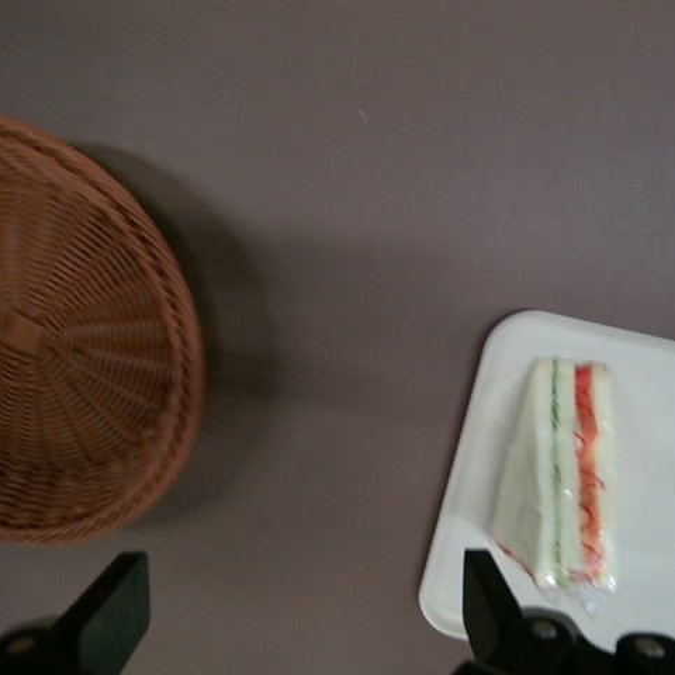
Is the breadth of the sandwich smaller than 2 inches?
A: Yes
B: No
B: No
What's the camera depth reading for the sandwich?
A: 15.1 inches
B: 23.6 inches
A: 15.1 inches
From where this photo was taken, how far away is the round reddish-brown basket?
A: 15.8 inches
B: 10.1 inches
A: 15.8 inches
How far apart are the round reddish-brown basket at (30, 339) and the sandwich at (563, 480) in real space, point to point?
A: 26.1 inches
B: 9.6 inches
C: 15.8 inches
C: 15.8 inches
